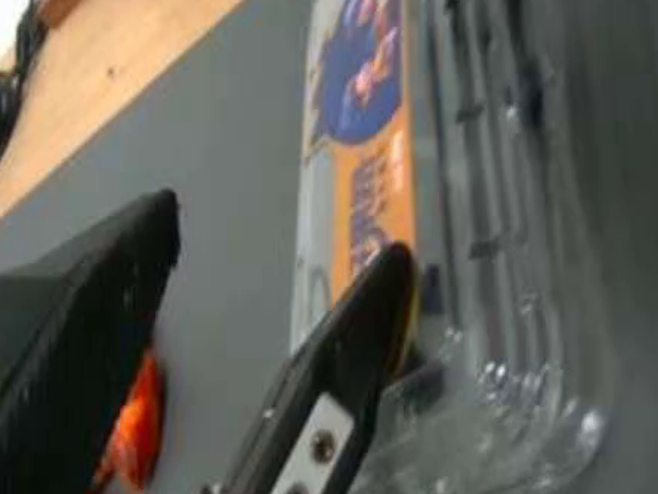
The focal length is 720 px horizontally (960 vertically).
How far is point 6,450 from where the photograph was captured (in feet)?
0.26

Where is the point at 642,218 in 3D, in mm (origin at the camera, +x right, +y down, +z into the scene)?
(89, -6, 198)

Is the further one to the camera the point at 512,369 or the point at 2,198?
the point at 2,198

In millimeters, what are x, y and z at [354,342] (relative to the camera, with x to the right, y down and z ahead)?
(6, 17, 175)

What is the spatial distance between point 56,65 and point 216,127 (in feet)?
1.20

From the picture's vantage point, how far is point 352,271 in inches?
8.23

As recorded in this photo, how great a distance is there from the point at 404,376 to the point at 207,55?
312mm

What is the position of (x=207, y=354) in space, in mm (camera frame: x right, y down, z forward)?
(-54, 36, 335)

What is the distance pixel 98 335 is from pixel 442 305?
0.341 feet

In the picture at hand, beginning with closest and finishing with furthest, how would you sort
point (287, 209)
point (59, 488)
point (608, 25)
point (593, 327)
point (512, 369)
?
1. point (59, 488)
2. point (512, 369)
3. point (593, 327)
4. point (608, 25)
5. point (287, 209)

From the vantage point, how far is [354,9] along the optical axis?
258 millimetres

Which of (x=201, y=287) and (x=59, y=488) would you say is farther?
(x=201, y=287)

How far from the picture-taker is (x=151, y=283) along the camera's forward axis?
0.11 metres

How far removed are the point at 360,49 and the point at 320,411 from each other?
112 millimetres

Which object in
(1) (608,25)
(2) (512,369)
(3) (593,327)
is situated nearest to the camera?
(2) (512,369)

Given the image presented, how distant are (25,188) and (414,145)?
1.658 feet

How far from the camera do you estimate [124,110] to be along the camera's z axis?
0.53 meters

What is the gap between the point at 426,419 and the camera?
0.18 m

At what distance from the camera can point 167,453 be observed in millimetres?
328

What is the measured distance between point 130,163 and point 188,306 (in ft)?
0.50

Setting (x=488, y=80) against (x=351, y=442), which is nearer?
(x=351, y=442)

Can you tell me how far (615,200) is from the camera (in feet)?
0.68

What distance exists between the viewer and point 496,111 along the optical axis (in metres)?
0.20
